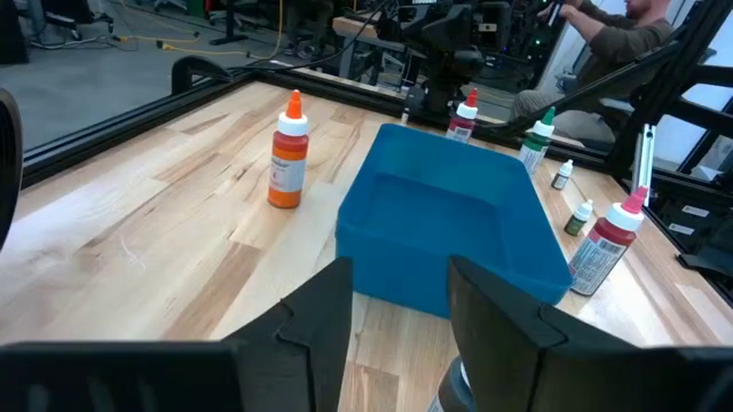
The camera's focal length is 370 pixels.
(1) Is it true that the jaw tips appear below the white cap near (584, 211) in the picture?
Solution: yes
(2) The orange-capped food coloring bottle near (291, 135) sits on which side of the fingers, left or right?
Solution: left
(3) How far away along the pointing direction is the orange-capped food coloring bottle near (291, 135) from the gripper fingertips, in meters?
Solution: 0.257m
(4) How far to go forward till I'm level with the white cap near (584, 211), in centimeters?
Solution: 34.2cm
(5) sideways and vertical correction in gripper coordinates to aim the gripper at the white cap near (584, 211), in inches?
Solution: 10.3in to the right, then 4.1in down
